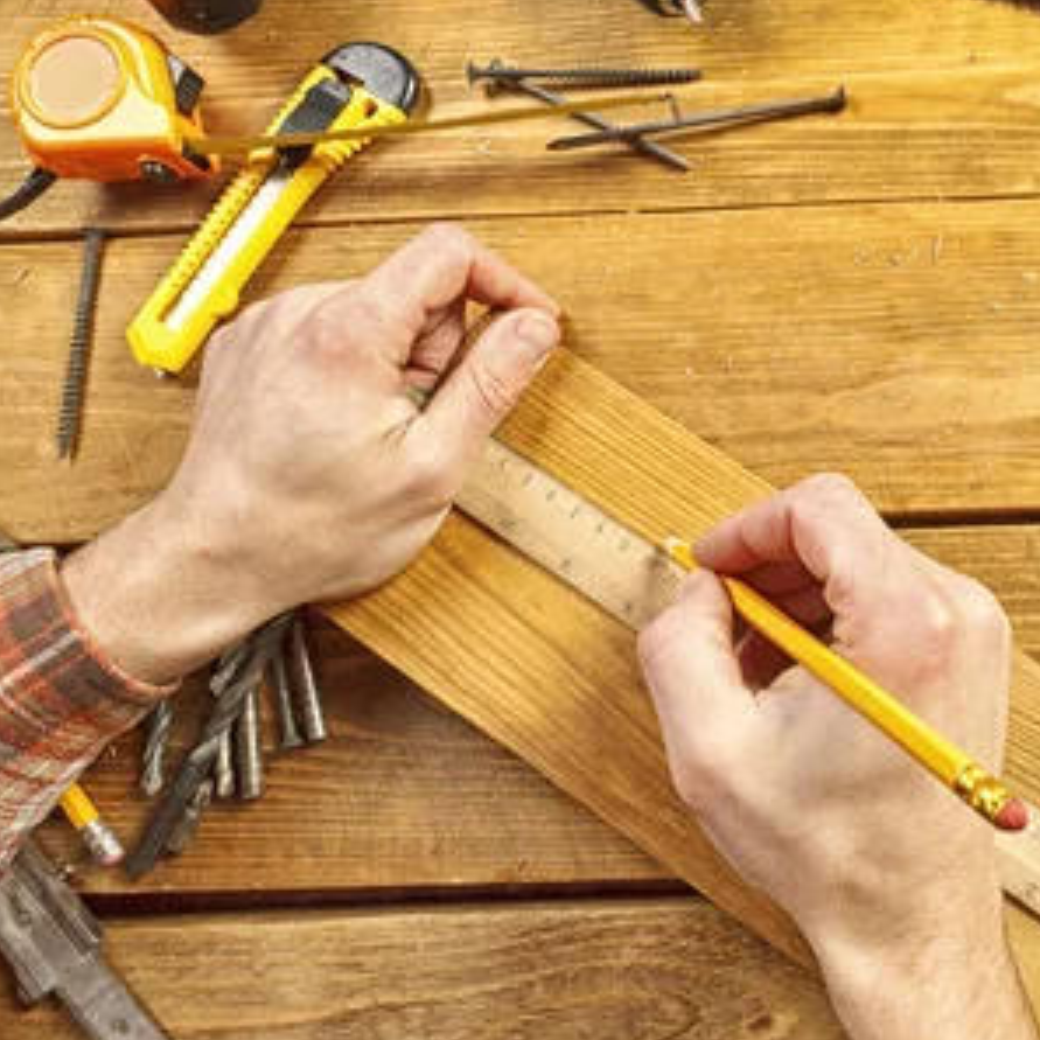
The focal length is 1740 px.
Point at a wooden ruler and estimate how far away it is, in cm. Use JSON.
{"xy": [1024, 856], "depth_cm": 60.8}
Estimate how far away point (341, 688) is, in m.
0.672
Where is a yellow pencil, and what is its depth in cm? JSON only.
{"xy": [873, 702], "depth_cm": 51.9}
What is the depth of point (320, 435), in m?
0.592
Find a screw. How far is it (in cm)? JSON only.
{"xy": [712, 120], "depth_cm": 70.5}
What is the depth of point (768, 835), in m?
0.553
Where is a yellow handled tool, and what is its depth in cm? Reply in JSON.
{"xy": [271, 197], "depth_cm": 69.5}
